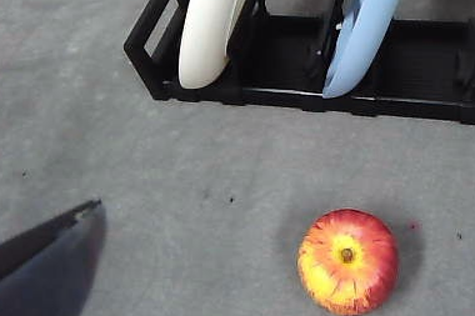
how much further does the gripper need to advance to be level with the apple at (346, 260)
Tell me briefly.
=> The approach depth from the fingertips to the apple at (346, 260) is about 20.5 cm.
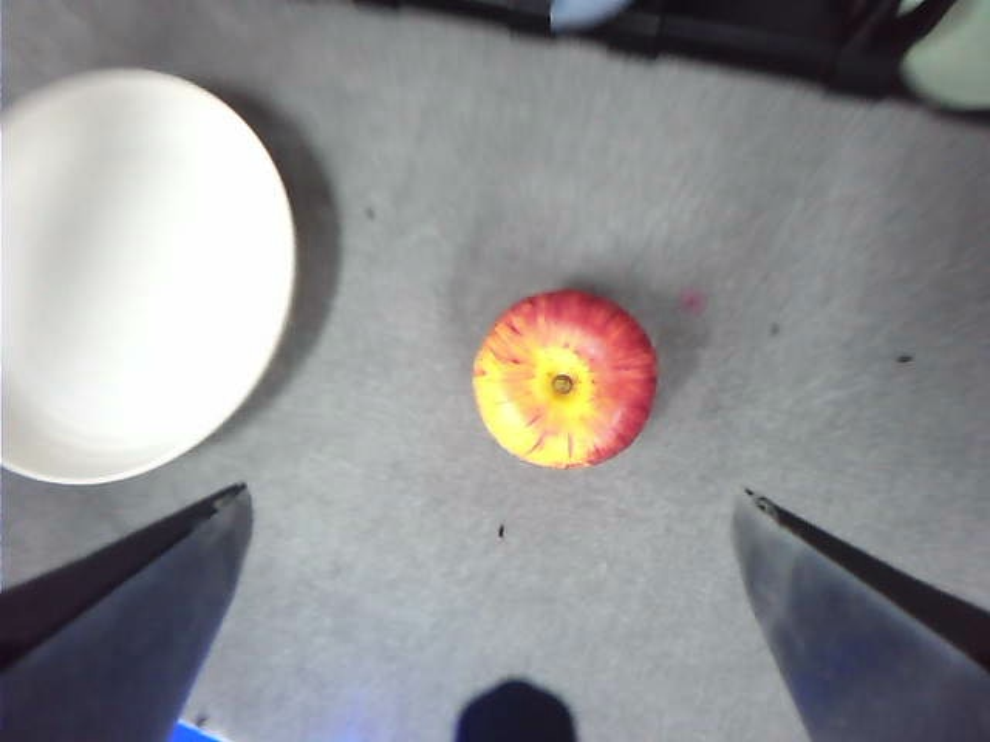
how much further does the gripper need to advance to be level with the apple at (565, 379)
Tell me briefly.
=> The approach depth from the fingertips to the apple at (565, 379) is about 12.0 cm.
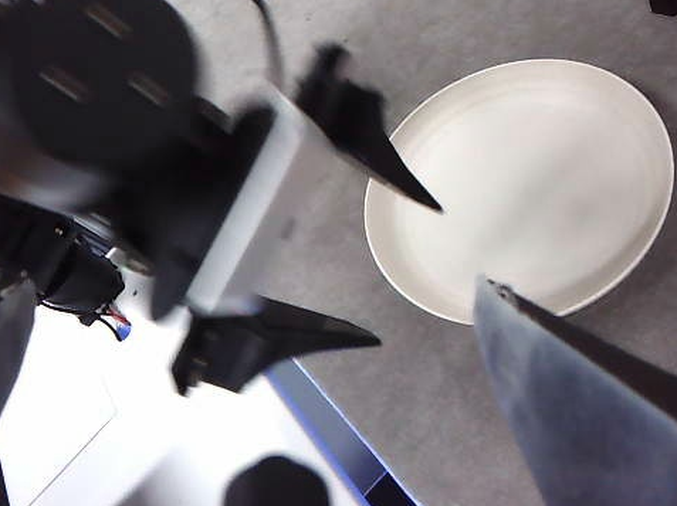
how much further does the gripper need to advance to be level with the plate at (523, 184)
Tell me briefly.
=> The approach depth from the fingertips to the plate at (523, 184) is about 29.0 cm.
